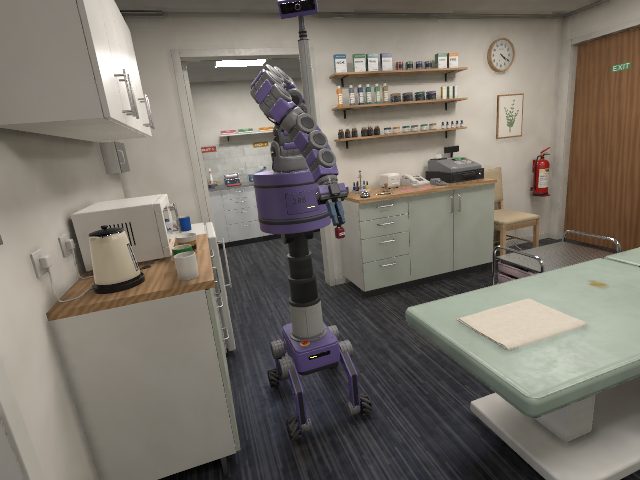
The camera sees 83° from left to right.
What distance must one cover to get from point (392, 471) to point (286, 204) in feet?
3.92

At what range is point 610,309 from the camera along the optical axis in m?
1.39

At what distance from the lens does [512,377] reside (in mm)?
1074

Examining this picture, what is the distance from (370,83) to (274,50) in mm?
881

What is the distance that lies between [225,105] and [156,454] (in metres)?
4.89

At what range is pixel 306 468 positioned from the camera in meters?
1.55

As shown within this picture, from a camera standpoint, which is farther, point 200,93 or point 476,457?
point 200,93

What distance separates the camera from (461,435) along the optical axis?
163.6cm

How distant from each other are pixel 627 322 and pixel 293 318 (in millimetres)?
1338

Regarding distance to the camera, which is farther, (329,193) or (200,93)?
(200,93)

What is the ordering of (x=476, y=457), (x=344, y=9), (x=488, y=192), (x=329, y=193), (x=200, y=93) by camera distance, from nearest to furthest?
(x=329, y=193), (x=476, y=457), (x=344, y=9), (x=488, y=192), (x=200, y=93)

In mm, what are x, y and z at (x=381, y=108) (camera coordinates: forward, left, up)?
(3279, -559, 1196)

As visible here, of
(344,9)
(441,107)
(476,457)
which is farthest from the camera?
(441,107)

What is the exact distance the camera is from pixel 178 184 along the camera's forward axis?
2869 mm

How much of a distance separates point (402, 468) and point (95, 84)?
1812 millimetres

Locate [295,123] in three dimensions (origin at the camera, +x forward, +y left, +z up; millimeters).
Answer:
(1199, 82, 388)

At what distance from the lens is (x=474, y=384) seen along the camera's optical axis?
6.408 feet

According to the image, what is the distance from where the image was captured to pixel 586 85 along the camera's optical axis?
3667 mm

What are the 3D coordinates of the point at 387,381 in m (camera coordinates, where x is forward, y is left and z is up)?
(2.048, -0.384, -0.804)

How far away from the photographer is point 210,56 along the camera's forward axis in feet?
8.99

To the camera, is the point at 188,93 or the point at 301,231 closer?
the point at 301,231

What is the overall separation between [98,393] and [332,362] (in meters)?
0.99

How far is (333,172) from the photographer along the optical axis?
3.966 feet
